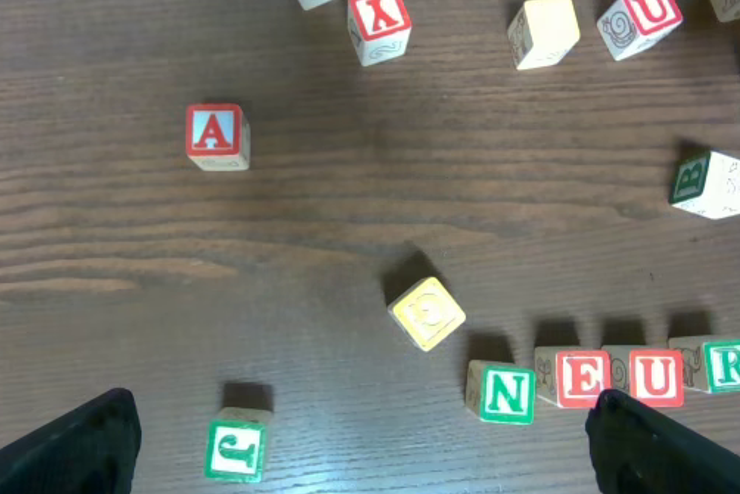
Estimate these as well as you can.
What's the yellow-faced cube near <426, 313>'s width (centimetres)?

approximately 3.1 cm

